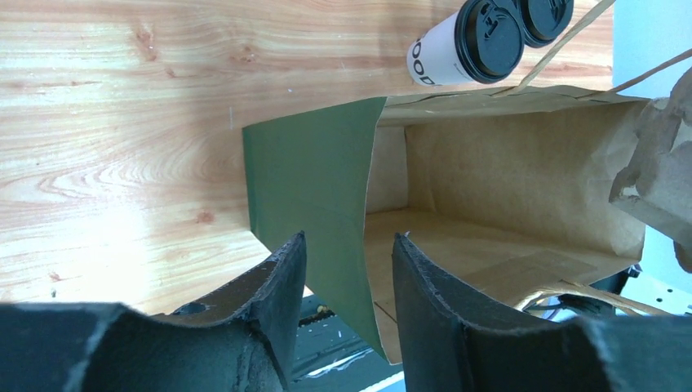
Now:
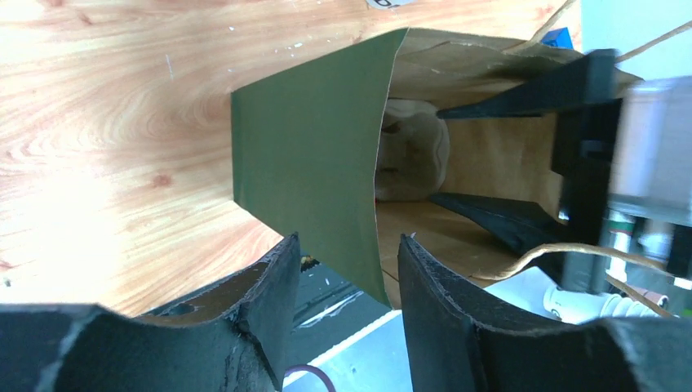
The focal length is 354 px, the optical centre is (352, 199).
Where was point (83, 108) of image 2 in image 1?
[152, 146]
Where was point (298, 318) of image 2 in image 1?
[306, 366]
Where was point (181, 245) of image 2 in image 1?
[210, 279]
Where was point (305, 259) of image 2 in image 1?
[321, 307]
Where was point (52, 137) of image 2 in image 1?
[121, 168]
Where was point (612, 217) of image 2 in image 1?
hidden
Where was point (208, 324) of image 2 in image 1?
on the gripper
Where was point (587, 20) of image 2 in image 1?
hidden
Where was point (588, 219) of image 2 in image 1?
moved
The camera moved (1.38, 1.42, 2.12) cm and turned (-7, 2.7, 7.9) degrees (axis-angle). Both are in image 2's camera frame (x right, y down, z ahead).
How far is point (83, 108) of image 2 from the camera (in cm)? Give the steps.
Same point in image 1: (152, 146)
Lens distortion: small
Corrected for the turn = (152, 146) rotated by (7, -2.7, -7.9) degrees = (116, 130)
Shift in x = 116 - 83 = 33 px
Pixels from centre = 116 - 352 = -236 px
Depth = (focal length * move right - pixels from centre * move ahead) / shift = (354 * 1.38 - (-236) * 2.12) / 33 = (488.52 - (-500.32)) / 33 = 988.84 / 33 = 30.0 cm
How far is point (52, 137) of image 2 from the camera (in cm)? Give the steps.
Same point in image 1: (121, 168)
Lens distortion: small
Corrected for the turn = (121, 168) rotated by (7, -2.7, -7.9) degrees = (88, 157)
Shift in x = 88 - 52 = 36 px
Pixels from centre = 88 - 352 = -264 px
Depth = (focal length * move right - pixels from centre * move ahead) / shift = (354 * 1.38 - (-264) * 2.12) / 36 = (488.52 - (-559.68)) / 36 = 1048.2 / 36 = 29.1 cm
